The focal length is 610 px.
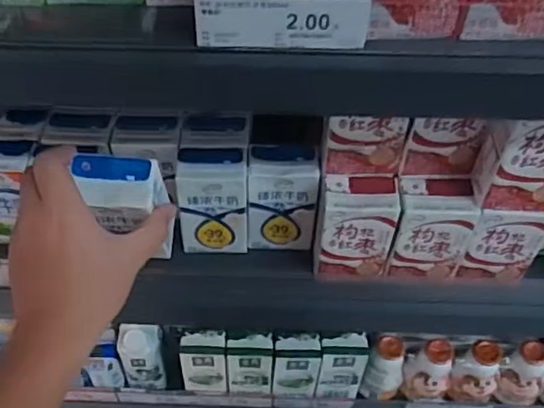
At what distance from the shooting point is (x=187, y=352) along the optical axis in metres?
0.70

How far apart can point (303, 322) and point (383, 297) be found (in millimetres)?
119

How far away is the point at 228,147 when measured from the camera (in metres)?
0.57

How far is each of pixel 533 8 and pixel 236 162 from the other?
26.6 cm

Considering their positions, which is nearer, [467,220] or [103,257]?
[103,257]

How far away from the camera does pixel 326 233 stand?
54.1 centimetres

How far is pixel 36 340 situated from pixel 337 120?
284 millimetres

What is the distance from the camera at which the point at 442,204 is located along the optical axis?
524 mm

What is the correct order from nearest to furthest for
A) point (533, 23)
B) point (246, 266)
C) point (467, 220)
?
1. point (533, 23)
2. point (467, 220)
3. point (246, 266)

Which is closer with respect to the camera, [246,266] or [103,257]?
[103,257]

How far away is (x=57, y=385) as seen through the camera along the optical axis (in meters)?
0.37

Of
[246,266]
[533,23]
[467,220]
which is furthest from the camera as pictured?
[246,266]

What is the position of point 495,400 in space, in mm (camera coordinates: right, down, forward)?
(286, 255, 778)

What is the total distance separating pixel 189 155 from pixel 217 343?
25.1cm

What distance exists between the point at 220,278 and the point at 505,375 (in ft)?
1.25

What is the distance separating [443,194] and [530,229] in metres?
0.08

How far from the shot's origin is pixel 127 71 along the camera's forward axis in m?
0.82

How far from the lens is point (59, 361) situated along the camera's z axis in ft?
1.23

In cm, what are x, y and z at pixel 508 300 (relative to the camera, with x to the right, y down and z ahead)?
(25.6, 10.8, 67.2)

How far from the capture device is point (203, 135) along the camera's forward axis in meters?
0.57

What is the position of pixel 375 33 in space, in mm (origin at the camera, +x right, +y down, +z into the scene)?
(62, -102, 385)

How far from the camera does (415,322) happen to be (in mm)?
799
